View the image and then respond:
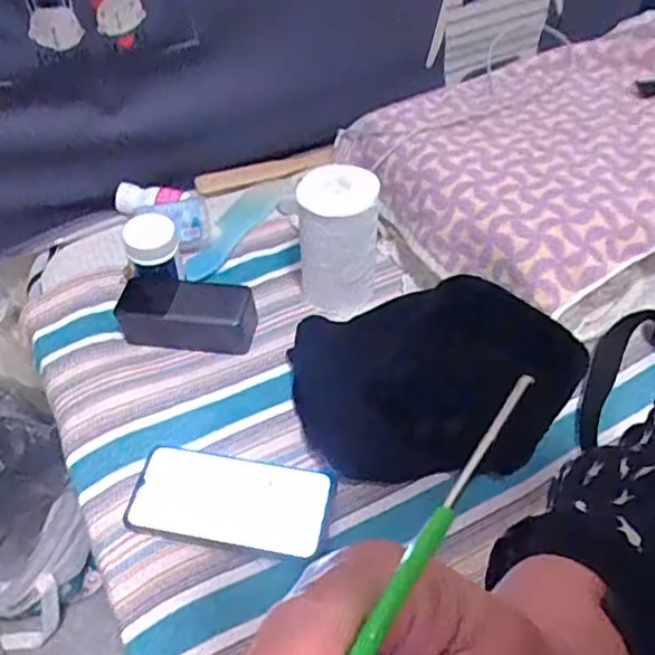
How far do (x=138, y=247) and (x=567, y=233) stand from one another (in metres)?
0.42

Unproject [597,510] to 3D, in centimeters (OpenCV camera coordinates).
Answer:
(11.1, 7.5, 27.4)

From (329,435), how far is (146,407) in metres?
0.18

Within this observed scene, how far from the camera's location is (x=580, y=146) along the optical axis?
0.74m

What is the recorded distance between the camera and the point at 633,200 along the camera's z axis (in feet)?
2.18

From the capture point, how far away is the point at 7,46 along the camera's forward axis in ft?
2.21

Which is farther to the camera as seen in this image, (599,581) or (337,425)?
(337,425)

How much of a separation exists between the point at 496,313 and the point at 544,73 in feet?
1.95

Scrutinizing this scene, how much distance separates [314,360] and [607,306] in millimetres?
316

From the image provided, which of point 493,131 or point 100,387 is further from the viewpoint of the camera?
point 493,131

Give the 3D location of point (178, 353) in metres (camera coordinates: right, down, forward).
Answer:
(-0.152, 0.027, 0.677)

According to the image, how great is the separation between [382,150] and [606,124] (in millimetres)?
266

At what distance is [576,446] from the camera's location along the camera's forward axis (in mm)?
592

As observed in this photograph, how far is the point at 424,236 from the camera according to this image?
0.70 metres

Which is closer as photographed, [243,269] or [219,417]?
[219,417]

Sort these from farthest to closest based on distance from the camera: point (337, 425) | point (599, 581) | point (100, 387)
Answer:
point (100, 387) → point (337, 425) → point (599, 581)

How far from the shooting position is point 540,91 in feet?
3.03

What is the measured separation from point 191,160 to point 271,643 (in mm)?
912

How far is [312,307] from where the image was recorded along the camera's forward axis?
0.72 meters

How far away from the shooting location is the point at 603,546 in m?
0.26

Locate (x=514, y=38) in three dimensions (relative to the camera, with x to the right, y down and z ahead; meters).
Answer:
(0.321, -0.495, 1.142)

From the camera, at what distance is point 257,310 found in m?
0.72

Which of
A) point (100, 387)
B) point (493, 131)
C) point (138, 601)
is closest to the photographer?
point (138, 601)
